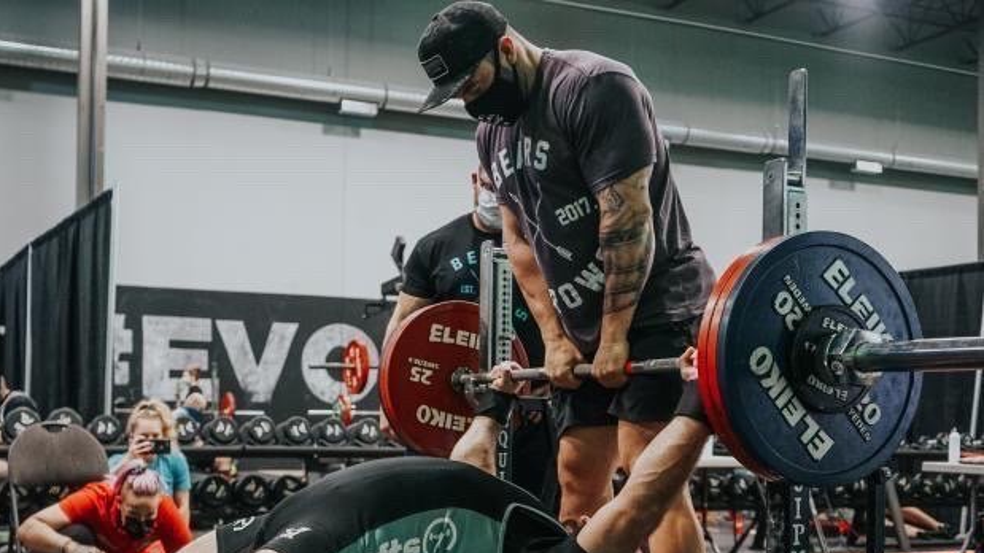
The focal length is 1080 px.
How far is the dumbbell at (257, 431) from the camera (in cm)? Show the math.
Opposite edges: (239, 429), (275, 429)
True size ≈ 19.8 cm
Apparent size = 275 - 239 = 36 px
Depth = focal length * true size / apparent size = 1080 * 19.8 / 36 = 594.0 cm
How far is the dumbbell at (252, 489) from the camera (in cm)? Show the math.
Opposite edges: (234, 491), (271, 491)
True size ≈ 20.5 cm
Apparent size = 271 - 234 = 37 px
Depth = focal length * true size / apparent size = 1080 * 20.5 / 37 = 598.4 cm
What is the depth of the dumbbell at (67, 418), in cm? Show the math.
Opposite edges: (46, 418), (83, 422)
True size ≈ 17.2 cm
Apparent size = sqrt((83 - 46)^2 + (422 - 418)^2) = 37 px
Depth = focal length * true size / apparent size = 1080 * 17.2 / 37 = 502.1 cm
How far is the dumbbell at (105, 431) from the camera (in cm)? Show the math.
Opposite edges: (87, 428), (124, 428)
True size ≈ 18.3 cm
Apparent size = 124 - 87 = 37 px
Depth = focal length * true size / apparent size = 1080 * 18.3 / 37 = 534.2 cm
